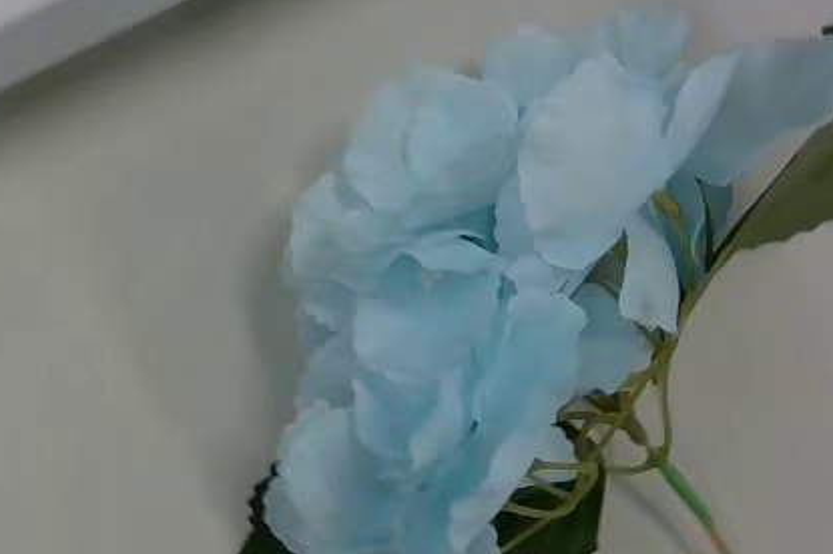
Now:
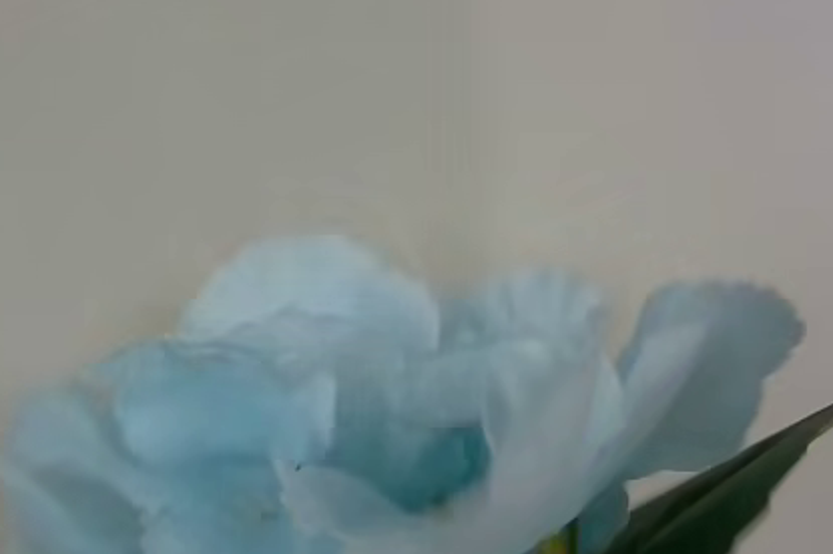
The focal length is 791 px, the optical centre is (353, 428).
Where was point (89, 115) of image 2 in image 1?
[142, 287]
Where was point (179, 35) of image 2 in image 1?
[198, 198]
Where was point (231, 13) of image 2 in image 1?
[236, 167]
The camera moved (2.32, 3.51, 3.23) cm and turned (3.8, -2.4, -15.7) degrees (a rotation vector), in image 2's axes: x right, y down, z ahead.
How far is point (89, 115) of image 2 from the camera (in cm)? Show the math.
In image 1: (142, 287)
Lens distortion: small
Corrected for the turn = (142, 287) rotated by (-3.8, 2.4, 15.7) degrees = (217, 295)
Parallax in y = 295 - 115 = 180 px
Pixels from centre = 295 - 428 = -133 px
Depth = (focal length · move down - pixels from centre · move ahead) / parallax = (791 · 3.51 - (-133) · 3.23) / 180 = (2776.41 - (-429.59)) / 180 = 3206 / 180 = 17.8 cm
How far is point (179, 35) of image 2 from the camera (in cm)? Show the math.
In image 1: (198, 198)
Lens distortion: small
Corrected for the turn = (198, 198) rotated by (-3.8, 2.4, 15.7) degrees = (293, 227)
Parallax in y = 227 - 35 = 192 px
Pixels from centre = 227 - 428 = -201 px
Depth = (focal length · move down - pixels from centre · move ahead) / parallax = (791 · 3.51 - (-201) · 3.23) / 192 = (2776.41 - (-649.23)) / 192 = 3425.64 / 192 = 17.8 cm
